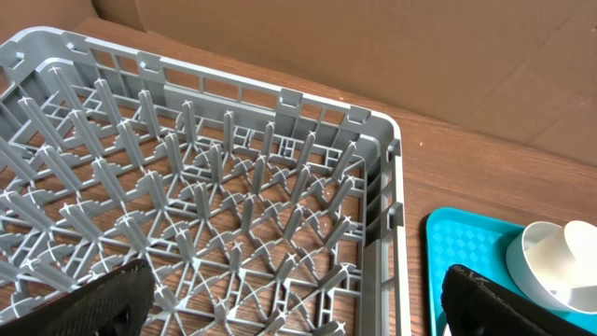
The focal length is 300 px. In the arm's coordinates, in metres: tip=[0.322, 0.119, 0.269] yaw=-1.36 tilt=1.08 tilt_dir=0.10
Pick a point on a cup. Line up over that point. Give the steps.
Cup: pixel (562, 256)
Going straight down, the gripper lands: below the image
Error right in the image ≈ 0.372 m
Error up in the image ≈ 0.097 m
Image right, in the arm's axes = (cos(yaw), sin(yaw)) = (cos(-1.36), sin(-1.36)) = (0.209, -0.978)
Image up, in the arm's axes = (-sin(yaw), cos(yaw)) = (0.978, 0.209)
Move = error right × image right + error up × image up = 0.372 × (0.209, -0.978) + 0.097 × (0.978, 0.209) = (0.173, -0.344) m
New position = tip + move = (0.322, 0.119) + (0.173, -0.344) = (0.495, -0.225) m
Distance to move = √(0.173² + (-0.344)²) = 0.385 m
Already lined up (within 0.02 m)? 0.385 ≥ 0.02, so no
